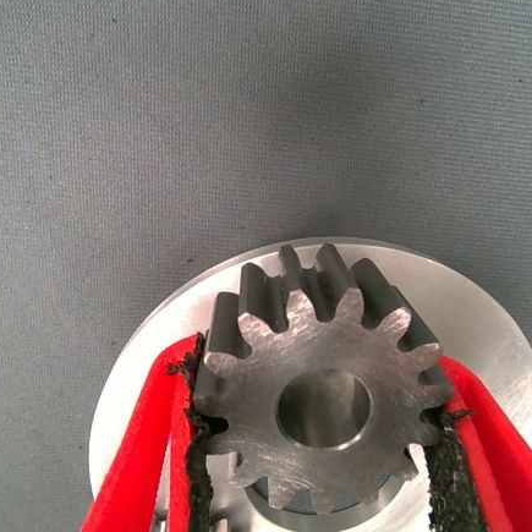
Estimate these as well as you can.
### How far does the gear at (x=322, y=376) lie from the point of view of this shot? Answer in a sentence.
In camera coordinates, the gear at (x=322, y=376) has a depth of 8.0 cm.

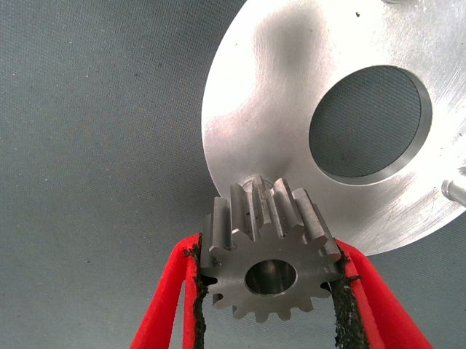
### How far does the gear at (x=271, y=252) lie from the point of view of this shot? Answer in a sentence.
In camera coordinates, the gear at (x=271, y=252) has a depth of 7.7 cm.

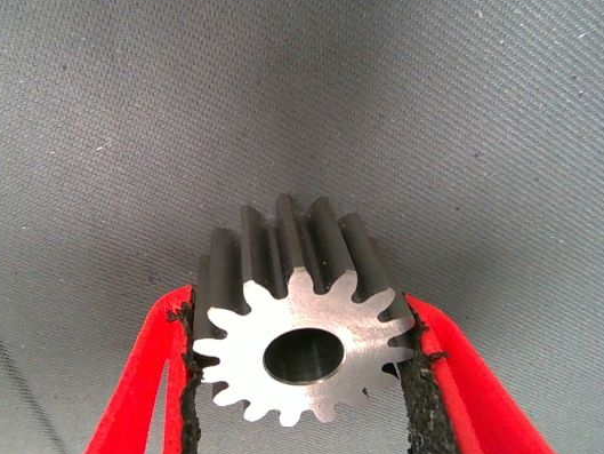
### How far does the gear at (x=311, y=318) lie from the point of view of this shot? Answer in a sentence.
In camera coordinates, the gear at (x=311, y=318) has a depth of 7.4 cm.

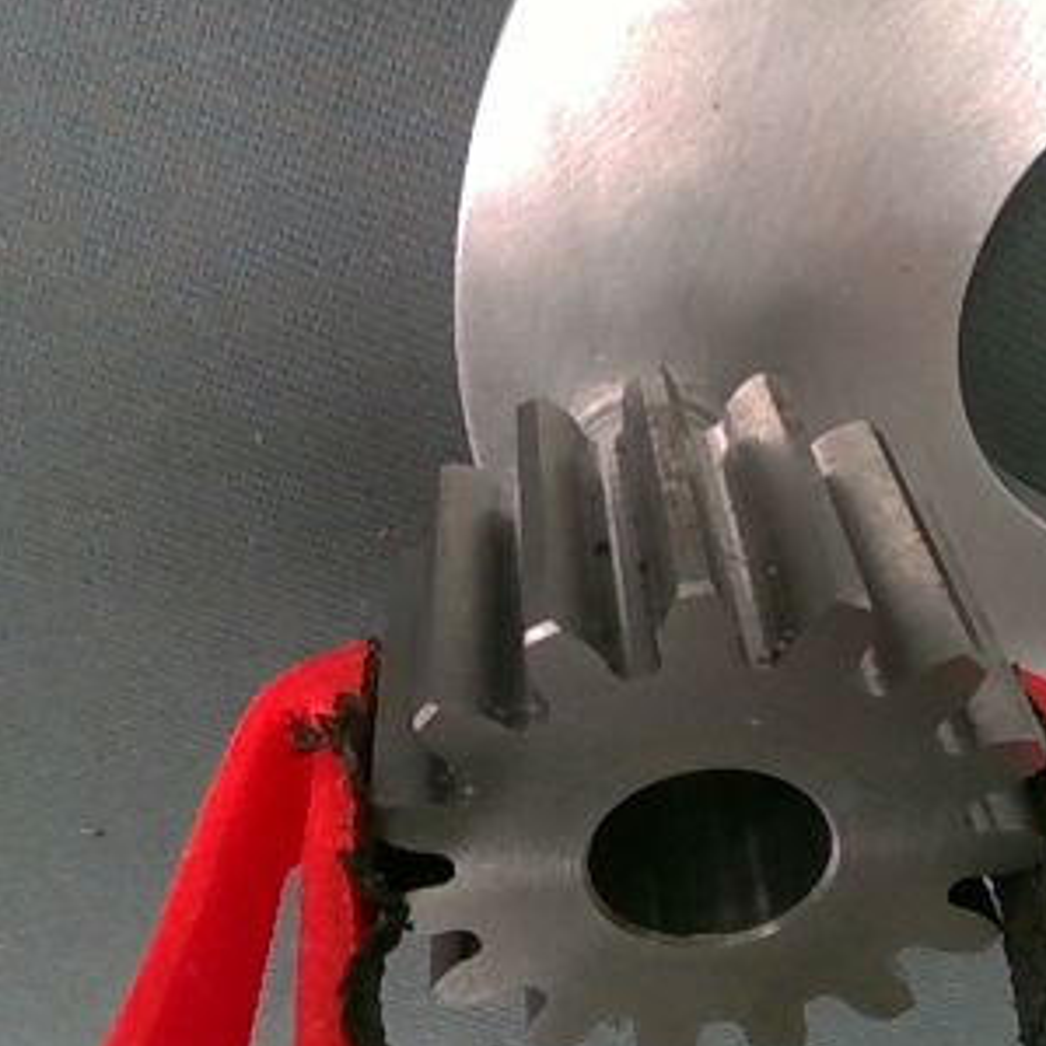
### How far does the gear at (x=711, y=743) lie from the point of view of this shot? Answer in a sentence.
In camera coordinates, the gear at (x=711, y=743) has a depth of 7.6 cm.

